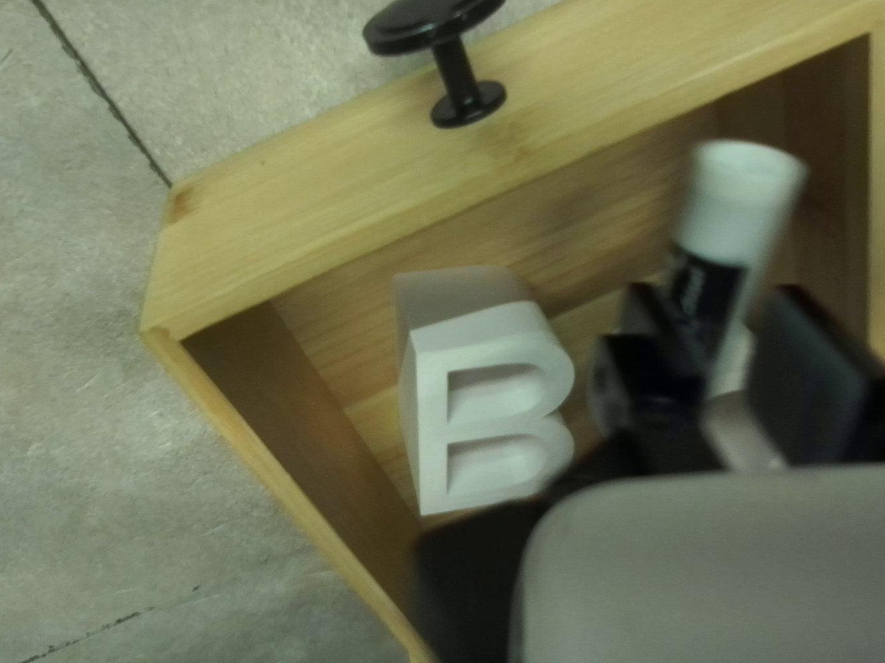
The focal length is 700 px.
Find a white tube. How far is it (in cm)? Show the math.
Pixel: (749, 177)
Opposite edges: (674, 250), (761, 278)
Span in the image = √((761 - 674)² + (278 - 250)²) = 91 px
Actual span ≈ 1.7 cm
Distance from the camera = focal length × actual span / span in the image = 700 × 1.7 / 91 = 13.1 cm
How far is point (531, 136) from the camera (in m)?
0.134
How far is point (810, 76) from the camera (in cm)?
15.3
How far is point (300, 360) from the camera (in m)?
0.216
